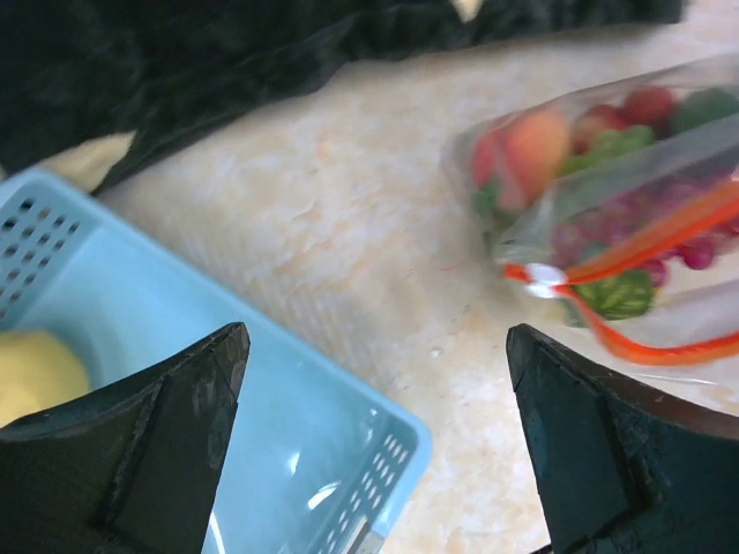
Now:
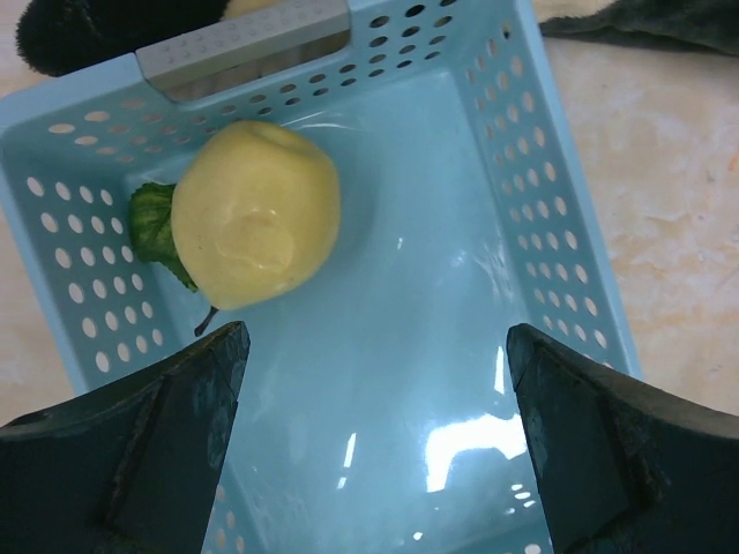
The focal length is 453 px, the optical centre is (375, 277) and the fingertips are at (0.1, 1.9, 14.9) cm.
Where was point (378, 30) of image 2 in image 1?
[1, 245]
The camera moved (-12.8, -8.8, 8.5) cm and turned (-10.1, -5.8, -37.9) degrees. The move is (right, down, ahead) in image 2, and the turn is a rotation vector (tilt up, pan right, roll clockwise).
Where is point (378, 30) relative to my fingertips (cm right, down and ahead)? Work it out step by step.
In image 1: (1, 245)
Lens distortion: small
With the camera's turn undone = (1, 245) rotated by (10.1, 5.8, 37.9) degrees = (168, -39)
Parallax in x = 168 − 378 = -210 px
Pixels from centre = 168 − 375 = -207 px
Depth = (focal length × move right − pixels from centre × move ahead) ÷ parallax = (453 × (-12.8) − (-207) × 8.5) ÷ (-210) = (-5798.4 − (-1759.5)) ÷ (-210) = -4038.9 ÷ (-210) = 19.2 cm
Right of the camera = (x − centre x) × depth ÷ focal length = (378 − 375) × 19.2 ÷ 453 = 0.1 cm
Down from the camera = (y − centre y) × depth ÷ focal length = (30 − 277) × 19.2 ÷ 453 = -10.5 cm
From the fingertips = (right, down, depth) − fingertips = (0.1, -10.5, 19.2) − (0.1, 1.9, 14.9) = (0.0, -12.4, 4.3) cm
Between the fingers? no
